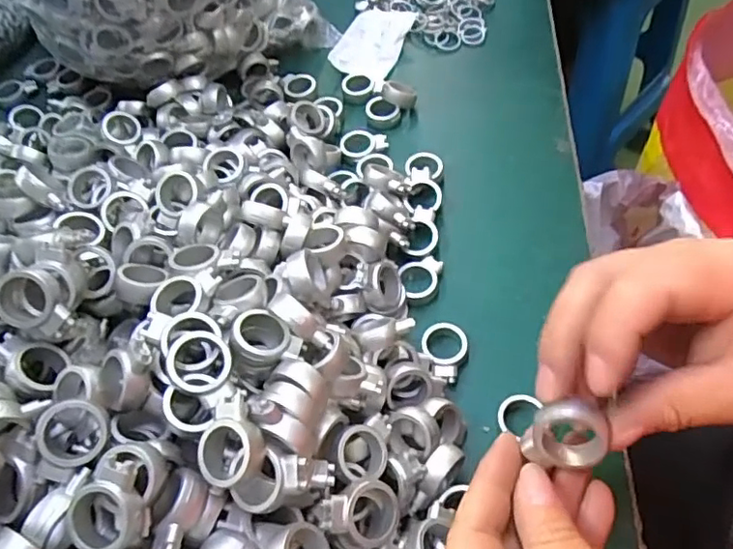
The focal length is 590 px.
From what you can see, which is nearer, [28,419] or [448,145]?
[28,419]

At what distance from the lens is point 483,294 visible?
0.356 m

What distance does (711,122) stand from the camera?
566 millimetres

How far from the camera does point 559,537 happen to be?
0.197m

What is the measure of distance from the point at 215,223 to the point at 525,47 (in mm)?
295

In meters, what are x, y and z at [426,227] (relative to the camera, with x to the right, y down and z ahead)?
(0.038, -0.029, 0.370)

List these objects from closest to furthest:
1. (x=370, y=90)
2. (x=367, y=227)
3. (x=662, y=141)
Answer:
(x=367, y=227), (x=370, y=90), (x=662, y=141)

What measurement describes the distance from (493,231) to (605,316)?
7.43 inches

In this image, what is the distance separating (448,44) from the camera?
19.22 inches

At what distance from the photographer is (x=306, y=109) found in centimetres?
42.7

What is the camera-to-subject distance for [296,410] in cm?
24.0

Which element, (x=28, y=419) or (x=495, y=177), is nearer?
(x=28, y=419)

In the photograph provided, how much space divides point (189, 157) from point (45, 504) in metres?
0.216

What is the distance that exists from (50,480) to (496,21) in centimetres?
45.6

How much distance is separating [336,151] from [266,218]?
0.125 metres

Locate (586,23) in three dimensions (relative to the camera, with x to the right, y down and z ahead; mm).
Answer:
(346, -394, 928)

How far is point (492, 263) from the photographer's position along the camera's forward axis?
14.50 inches

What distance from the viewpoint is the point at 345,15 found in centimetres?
54.9

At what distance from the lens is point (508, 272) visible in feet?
1.194

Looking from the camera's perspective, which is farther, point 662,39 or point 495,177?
point 662,39

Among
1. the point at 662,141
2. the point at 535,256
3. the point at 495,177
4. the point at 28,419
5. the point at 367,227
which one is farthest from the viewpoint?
the point at 662,141

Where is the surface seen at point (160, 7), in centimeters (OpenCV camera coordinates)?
(-13.5, -17.5, 38.6)

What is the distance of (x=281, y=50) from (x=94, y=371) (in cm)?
33.5
